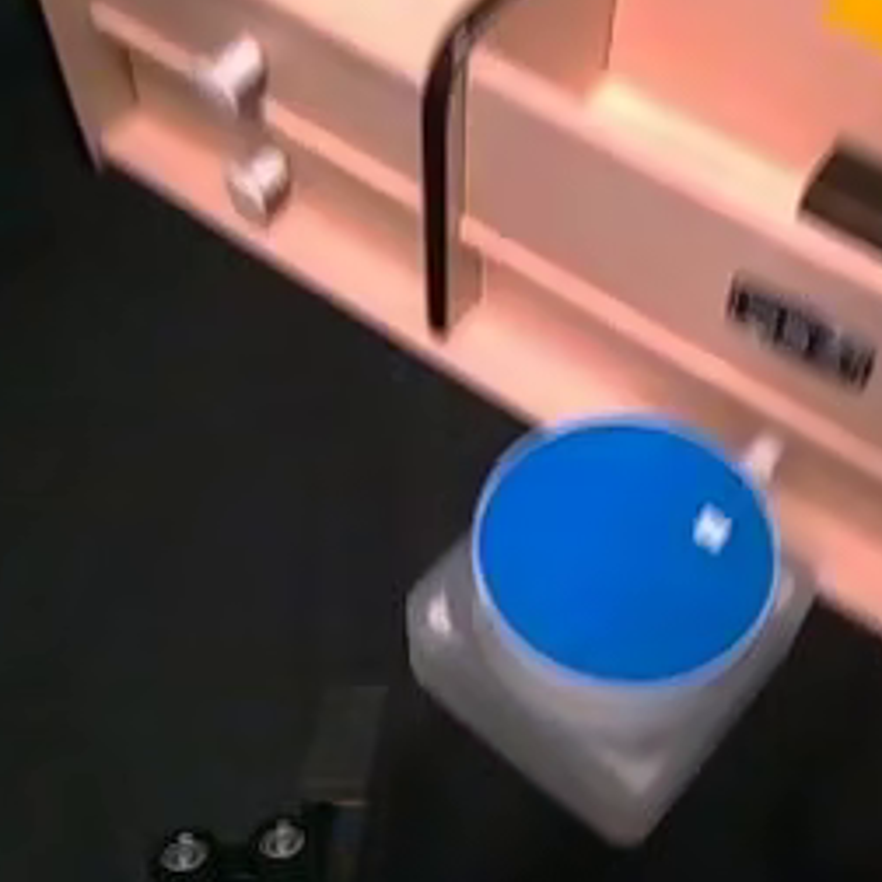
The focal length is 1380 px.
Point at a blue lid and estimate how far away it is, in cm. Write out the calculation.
Position in the image: (624, 540)
Edges: (474, 551), (775, 551)
Apparent span = 775 − 474 = 301 px
Real span ≈ 5.2 cm
Depth = focal length × real span ÷ apparent span = 1380 × 5.2 ÷ 301 = 23.8 cm
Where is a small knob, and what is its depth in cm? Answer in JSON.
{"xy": [257, 180], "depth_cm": 32.5}
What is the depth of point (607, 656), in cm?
22.7
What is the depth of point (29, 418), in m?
0.31
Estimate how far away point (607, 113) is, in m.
0.32
